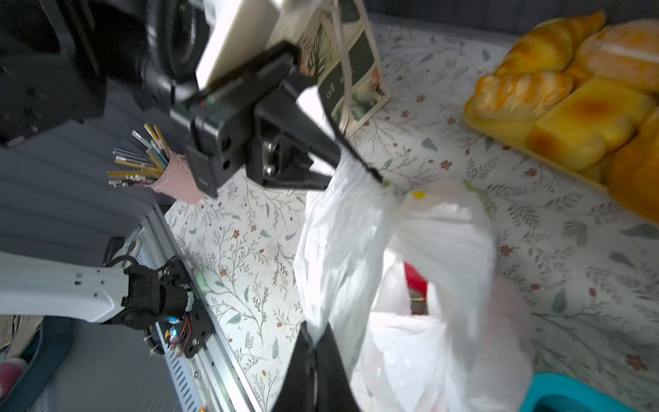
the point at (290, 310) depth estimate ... 15.8 in.
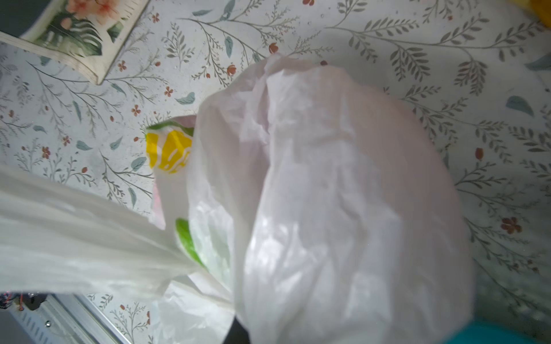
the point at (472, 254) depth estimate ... 7.0 in.
